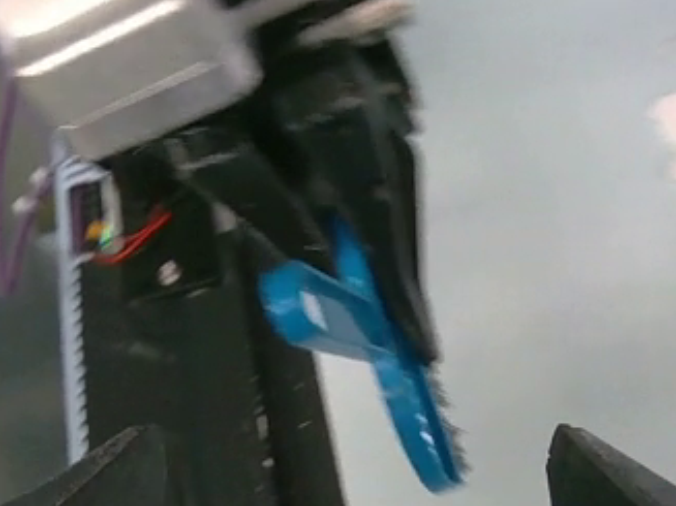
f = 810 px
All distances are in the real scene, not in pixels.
(1) Estimate the distance that separates the spot at pixel 292,246 and the spot at pixel 106,186. No need to be exact.
Solution: 41 centimetres
(2) Depth check: is the spot at pixel 637,473 in front of the spot at pixel 42,350 from the camera's point of view?
Solution: yes
(3) camera distance: the spot at pixel 106,186 less than the spot at pixel 292,246?
Solution: no
(4) Which would the camera see as farther away: the spot at pixel 668,48 or the spot at pixel 354,242?
Solution: the spot at pixel 668,48
(5) Give the depth of the spot at pixel 348,209 relative to the camera. No need to be exact.
Solution: 25 centimetres
